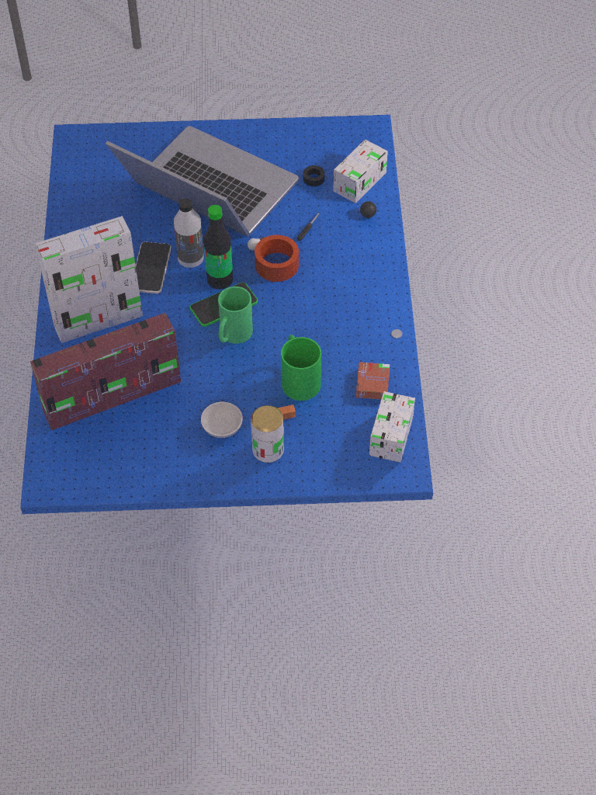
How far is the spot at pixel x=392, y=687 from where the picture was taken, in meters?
Approx. 3.32 meters
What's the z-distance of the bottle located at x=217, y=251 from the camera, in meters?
Approx. 3.11 meters
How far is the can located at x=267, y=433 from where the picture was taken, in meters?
Approx. 2.84 meters
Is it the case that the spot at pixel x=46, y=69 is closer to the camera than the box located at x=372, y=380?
No
